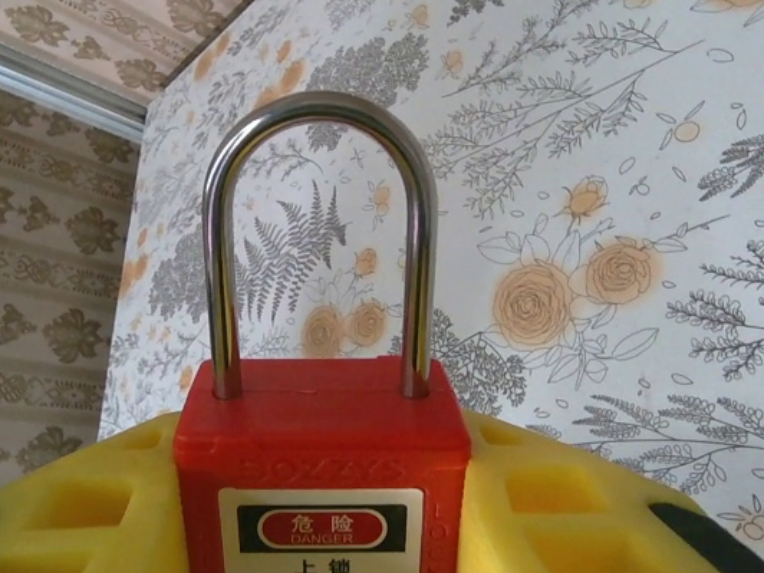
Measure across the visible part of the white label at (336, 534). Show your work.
True size ≈ 2.7 cm
Edges: (223, 534), (421, 534)
Size in the image = 421 - 223 = 198 px
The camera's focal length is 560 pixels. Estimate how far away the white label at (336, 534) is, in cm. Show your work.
Depth = focal length · true size / size in the image = 560 · 2.7 / 198 = 7.6 cm
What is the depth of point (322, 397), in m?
0.08
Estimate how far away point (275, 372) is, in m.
0.09
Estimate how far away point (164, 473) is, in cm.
7.5
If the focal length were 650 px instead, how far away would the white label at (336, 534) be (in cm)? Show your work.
Depth = focal length · true size / size in the image = 650 · 2.7 / 198 = 8.9 cm
